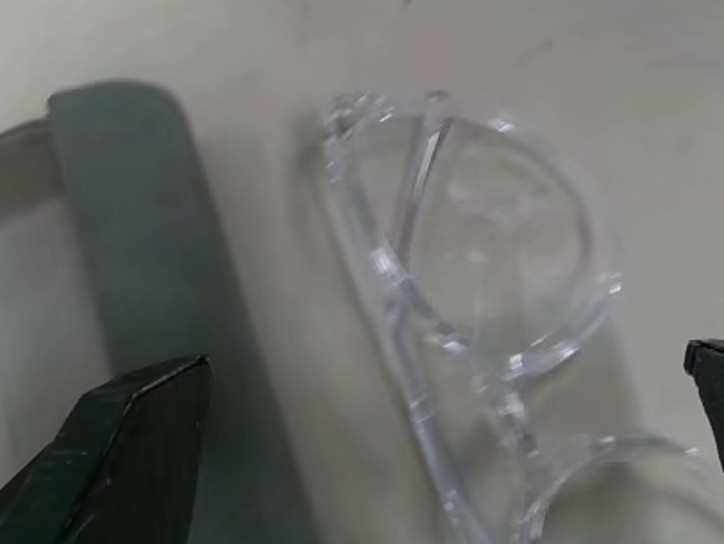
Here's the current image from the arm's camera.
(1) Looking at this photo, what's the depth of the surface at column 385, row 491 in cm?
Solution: roughly 11.9 centimeters
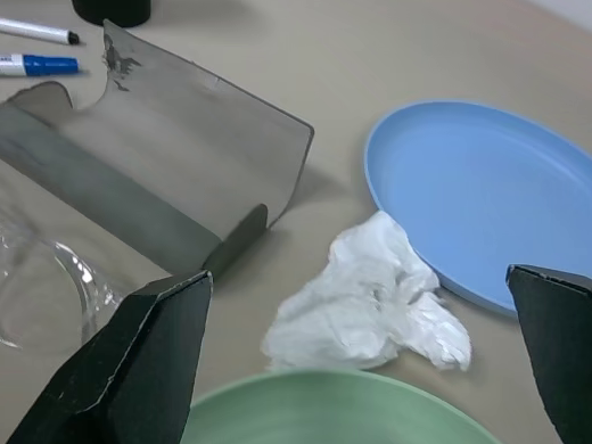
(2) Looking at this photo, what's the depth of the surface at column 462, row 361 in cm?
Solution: roughly 18.7 centimeters
